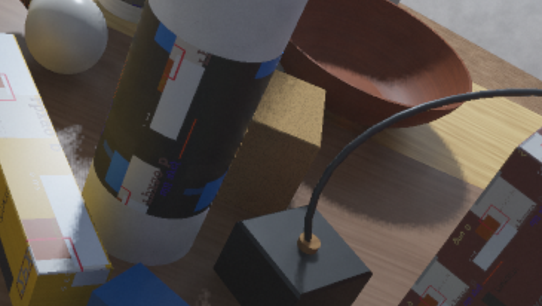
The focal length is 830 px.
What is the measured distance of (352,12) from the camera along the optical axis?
80.3 centimetres

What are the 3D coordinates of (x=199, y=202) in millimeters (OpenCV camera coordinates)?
(-41, 29, 472)

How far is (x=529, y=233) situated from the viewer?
351 mm

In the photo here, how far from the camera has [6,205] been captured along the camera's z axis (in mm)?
432

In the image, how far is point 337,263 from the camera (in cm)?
48.8

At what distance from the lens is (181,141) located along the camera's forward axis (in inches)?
17.08

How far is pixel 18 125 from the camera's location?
18.59 inches

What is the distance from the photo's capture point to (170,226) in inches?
18.60

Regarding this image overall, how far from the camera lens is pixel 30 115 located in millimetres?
484

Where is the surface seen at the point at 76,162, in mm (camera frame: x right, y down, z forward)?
(-127, 6, 536)

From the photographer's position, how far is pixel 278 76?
581 mm
